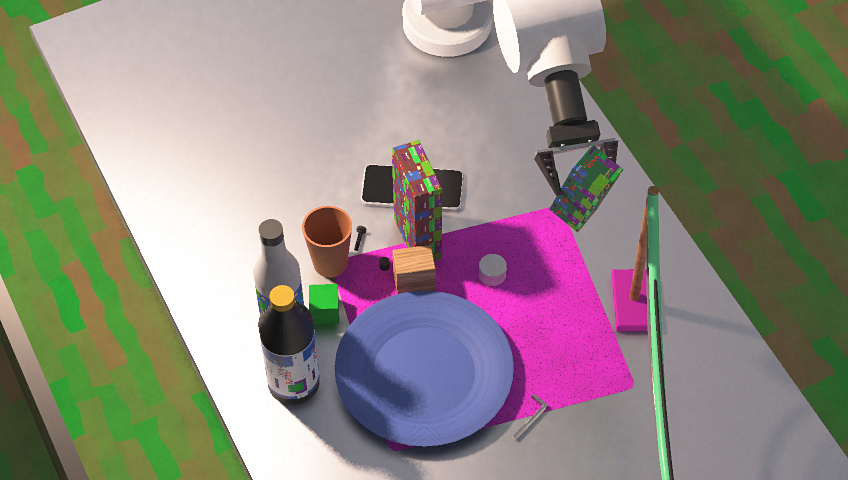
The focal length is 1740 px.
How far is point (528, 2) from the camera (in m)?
2.09
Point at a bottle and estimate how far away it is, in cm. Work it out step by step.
Location: (289, 348)
Edge pixels: (262, 348), (315, 341)
Apparent size = √((315 - 262)² + (348 - 341)²) = 53 px
Real size ≈ 6.7 cm
Distance from the camera = focal length · real size / apparent size = 1740 · 6.7 / 53 = 220.0 cm
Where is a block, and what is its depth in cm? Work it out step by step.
Location: (414, 269)
Edge pixels: (412, 247), (416, 290)
Apparent size = √((416 - 412)² + (290 - 247)²) = 43 px
Real size ≈ 5.9 cm
Distance from the camera = focal length · real size / apparent size = 1740 · 5.9 / 43 = 238.7 cm
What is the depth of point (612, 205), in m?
2.44
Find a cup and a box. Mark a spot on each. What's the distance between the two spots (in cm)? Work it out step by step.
Cup: at (328, 239), depth ≈ 238.3 cm
Box: at (417, 198), depth ≈ 225.3 cm
Offset in the image plane ≈ 13.4 cm
Depth offset = 238.3 - 225.3 = 13.0 cm
Straight-line distance = √(offset in the image plane² + depth offset²) = √(13.4² + 13.0²) = 18.7 cm
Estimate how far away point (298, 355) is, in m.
2.17
